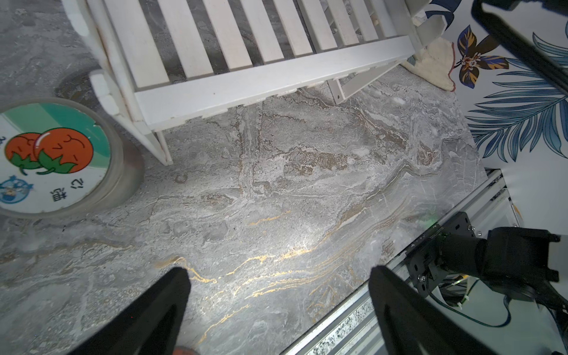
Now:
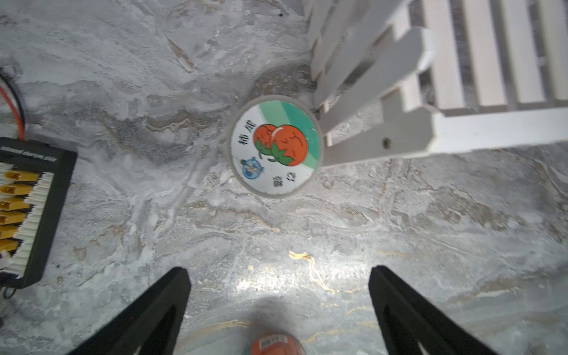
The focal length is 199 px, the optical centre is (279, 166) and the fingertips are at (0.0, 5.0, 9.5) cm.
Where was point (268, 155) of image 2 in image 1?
[36, 169]
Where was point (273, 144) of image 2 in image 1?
[40, 155]
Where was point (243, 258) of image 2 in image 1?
[93, 295]
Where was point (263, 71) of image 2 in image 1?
[64, 77]
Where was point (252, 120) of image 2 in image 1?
[0, 134]
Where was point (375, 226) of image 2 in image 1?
[241, 202]
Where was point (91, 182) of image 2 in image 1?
out of view
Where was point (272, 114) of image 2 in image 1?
[30, 121]
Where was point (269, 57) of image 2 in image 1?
[68, 60]
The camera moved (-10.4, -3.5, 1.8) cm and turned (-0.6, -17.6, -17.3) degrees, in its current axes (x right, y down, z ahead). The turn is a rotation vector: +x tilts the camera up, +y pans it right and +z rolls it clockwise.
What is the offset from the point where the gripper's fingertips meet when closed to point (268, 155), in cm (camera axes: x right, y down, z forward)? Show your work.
Match in image 1: (36, 169)
Lens distortion: small
With the camera's turn undone = (36, 169) rotated by (0.6, 17.6, 17.3) degrees = (156, 119)
Parallax in x = 156 − 268 = -112 px
Pixels from centre = 156 − 279 = -123 px
Depth = (focal length × move right − pixels from centre × move ahead) / parallax = (199 × (-10.4) − (-123) × 1.8) / (-112) = (-2069.6 − (-221.4)) / (-112) = -1848.2 / (-112) = 16.5 cm
Right of the camera = (x − centre x) × depth / focal length = (268 − 279) × 16.5 / 199 = -0.9 cm
Down from the camera = (y − centre y) × depth / focal length = (155 − 166) × 16.5 / 199 = -0.9 cm
Offset = (right, down, depth) − fingertips = (-0.9, -0.9, 16.5) − (0.0, 5.0, 9.5) = (-0.9, -5.9, 7.0) cm
Between the fingers? no
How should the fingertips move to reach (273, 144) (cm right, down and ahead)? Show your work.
Match in image 1: (40, 155)
Lens distortion: small
With the camera's turn undone = (40, 155) rotated by (0.6, 17.6, 17.3) degrees = (161, 110)
Parallax in x = 161 − 273 = -112 px
Pixels from centre = 161 − 279 = -118 px
Depth = (focal length × move right − pixels from centre × move ahead) / parallax = (199 × (-10.4) − (-118) × 1.8) / (-112) = (-2069.6 − (-212.4)) / (-112) = -1857.2 / (-112) = 16.6 cm
Right of the camera ≈ -0.6 cm
Down from the camera ≈ -1.7 cm
Offset = (right, down, depth) − fingertips = (-0.6, -1.7, 16.6) − (0.0, 5.0, 9.5) = (-0.6, -6.7, 7.1) cm
Between the fingers? no
